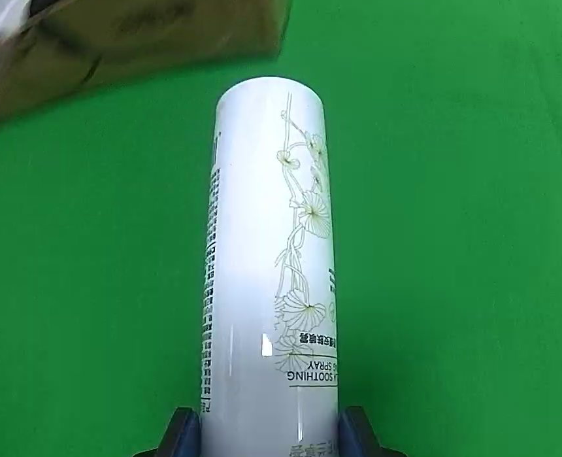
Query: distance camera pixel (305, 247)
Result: Approximately 12.6 centimetres
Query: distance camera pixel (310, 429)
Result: Approximately 10.3 centimetres
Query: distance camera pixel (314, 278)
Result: Approximately 12.3 centimetres
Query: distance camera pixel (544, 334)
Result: Approximately 12.6 centimetres
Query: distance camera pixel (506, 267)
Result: Approximately 13.9 centimetres
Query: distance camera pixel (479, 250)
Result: Approximately 14.4 centimetres
